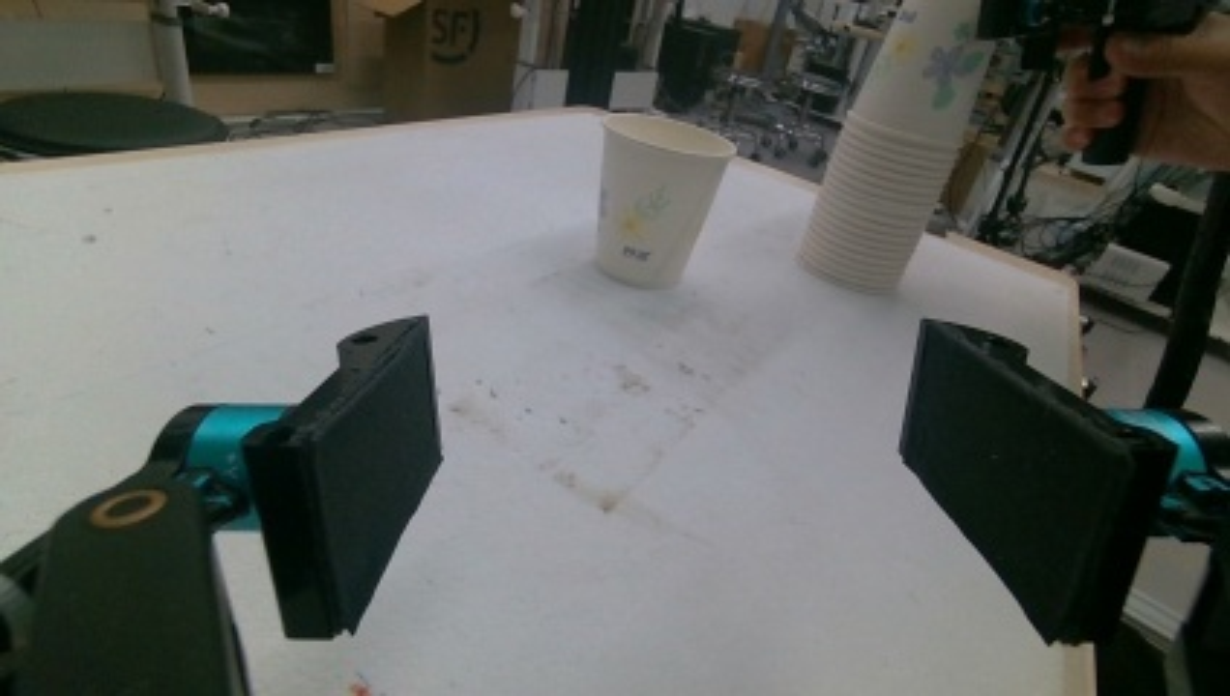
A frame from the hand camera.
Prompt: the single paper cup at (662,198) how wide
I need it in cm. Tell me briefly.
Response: 5.7 cm

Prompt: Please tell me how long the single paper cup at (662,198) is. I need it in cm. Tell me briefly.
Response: I'd guess 10.1 cm.

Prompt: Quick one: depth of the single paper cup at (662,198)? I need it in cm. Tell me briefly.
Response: Somewhere near 32.4 cm.

